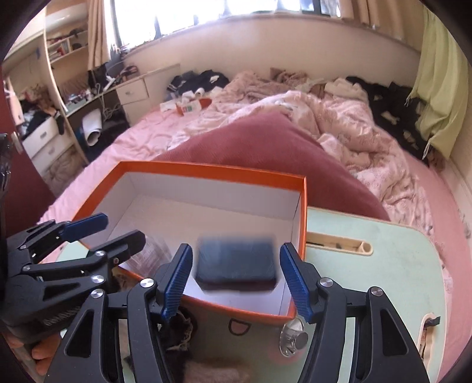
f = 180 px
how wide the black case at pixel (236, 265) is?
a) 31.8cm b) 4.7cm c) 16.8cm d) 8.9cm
b
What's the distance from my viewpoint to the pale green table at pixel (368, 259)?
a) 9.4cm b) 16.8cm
b
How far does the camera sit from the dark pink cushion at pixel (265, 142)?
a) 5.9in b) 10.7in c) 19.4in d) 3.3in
b
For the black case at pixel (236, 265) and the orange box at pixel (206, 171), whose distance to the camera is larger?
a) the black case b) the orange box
b
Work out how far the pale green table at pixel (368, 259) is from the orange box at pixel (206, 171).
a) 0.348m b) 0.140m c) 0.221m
c
